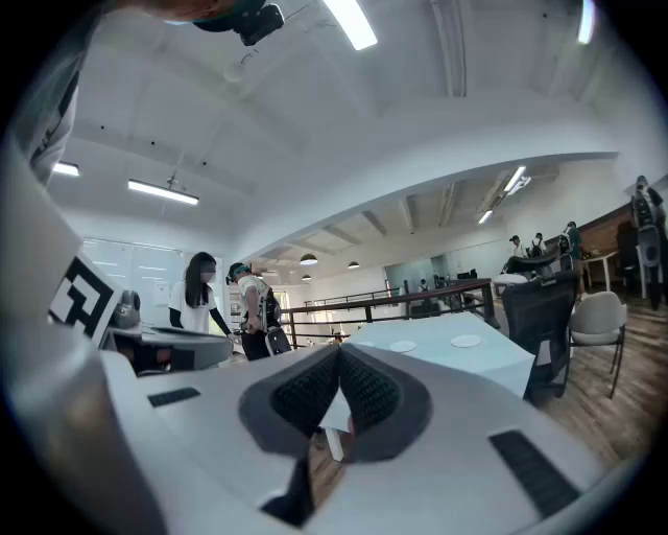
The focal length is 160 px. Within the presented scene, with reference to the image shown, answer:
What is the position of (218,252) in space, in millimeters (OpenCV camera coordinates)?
(-2933, -323, 3248)

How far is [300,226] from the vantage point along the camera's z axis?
2296 millimetres

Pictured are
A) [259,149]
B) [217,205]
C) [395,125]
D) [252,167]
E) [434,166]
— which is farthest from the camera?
[217,205]

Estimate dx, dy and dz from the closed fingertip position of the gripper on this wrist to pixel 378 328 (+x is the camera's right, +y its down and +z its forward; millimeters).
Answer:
(344, 505, 1219)

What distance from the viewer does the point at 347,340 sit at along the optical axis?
1.116 m

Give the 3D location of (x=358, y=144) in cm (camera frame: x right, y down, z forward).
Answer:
(26.2, -174.6, 194.3)

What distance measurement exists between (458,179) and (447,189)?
123.65 inches

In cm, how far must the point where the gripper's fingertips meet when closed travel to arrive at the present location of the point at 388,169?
208.3

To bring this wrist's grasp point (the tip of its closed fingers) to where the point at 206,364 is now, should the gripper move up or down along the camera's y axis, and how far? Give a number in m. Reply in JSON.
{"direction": "down", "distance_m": 0.041}

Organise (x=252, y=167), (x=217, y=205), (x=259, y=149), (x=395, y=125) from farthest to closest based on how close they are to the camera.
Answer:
(x=217, y=205) > (x=252, y=167) > (x=259, y=149) > (x=395, y=125)

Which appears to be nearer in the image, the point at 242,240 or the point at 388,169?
the point at 388,169

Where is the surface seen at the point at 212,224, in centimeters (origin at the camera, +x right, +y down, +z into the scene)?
(-317.2, -103.2, 321.8)

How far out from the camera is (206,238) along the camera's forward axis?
10.032 ft

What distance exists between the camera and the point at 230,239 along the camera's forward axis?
3521 millimetres

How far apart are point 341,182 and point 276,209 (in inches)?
53.98

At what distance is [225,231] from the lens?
3474 millimetres

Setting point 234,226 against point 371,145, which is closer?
point 371,145

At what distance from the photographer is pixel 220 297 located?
3170 millimetres

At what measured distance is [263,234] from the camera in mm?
2786

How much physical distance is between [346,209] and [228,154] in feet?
8.029

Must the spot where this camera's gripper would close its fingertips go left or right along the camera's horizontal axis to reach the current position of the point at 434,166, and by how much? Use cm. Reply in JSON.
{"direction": "right", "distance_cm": 104.9}

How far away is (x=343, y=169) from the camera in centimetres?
202.0

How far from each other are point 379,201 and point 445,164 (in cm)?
86.7

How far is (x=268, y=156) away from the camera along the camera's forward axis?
2415mm

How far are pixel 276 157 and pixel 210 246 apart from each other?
252.5cm

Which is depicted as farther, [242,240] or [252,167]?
[242,240]

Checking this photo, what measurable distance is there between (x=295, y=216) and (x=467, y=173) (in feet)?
7.727
